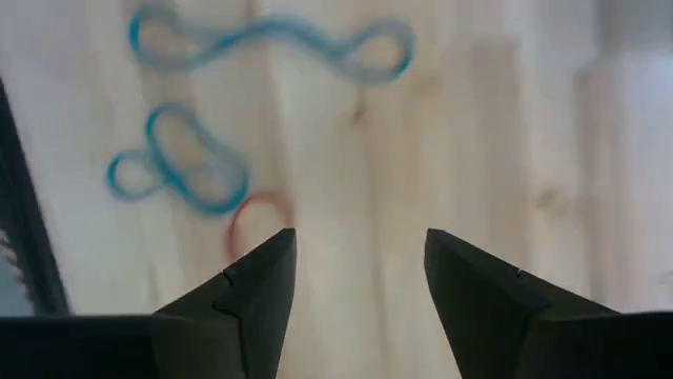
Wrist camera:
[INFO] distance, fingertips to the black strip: 20.6cm
